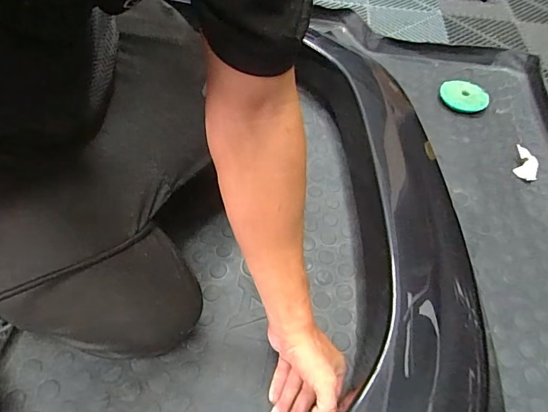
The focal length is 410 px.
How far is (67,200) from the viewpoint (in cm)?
40.1

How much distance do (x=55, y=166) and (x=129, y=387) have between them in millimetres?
268

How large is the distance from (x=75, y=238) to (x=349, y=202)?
424mm

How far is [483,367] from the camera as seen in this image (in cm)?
44.0

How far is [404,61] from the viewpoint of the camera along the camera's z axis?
3.028 feet

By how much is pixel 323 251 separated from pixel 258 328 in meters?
0.16

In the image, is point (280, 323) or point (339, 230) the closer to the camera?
point (280, 323)

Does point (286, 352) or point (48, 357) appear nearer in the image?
point (286, 352)

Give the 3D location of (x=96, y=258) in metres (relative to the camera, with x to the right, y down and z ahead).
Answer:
(-0.175, 0.051, 0.400)

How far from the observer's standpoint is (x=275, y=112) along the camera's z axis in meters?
0.35

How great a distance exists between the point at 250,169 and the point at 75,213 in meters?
0.19

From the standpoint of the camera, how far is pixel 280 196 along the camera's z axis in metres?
0.37

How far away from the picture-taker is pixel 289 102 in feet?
1.15

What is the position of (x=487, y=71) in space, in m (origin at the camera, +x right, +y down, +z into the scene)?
(0.489, -0.308, 0.928)

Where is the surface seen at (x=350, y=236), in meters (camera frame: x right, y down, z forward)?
(0.118, 0.047, 0.629)

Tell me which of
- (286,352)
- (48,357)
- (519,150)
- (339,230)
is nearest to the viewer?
(286,352)

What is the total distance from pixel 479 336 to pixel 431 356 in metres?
0.06

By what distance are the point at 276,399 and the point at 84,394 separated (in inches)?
8.84

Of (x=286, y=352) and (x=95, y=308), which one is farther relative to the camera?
(x=286, y=352)

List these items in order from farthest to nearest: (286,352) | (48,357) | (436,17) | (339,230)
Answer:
(436,17) > (339,230) > (48,357) > (286,352)

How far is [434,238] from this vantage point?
1.755 feet

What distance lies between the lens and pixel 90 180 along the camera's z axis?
1.396 ft

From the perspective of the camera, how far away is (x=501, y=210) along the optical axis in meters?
0.68
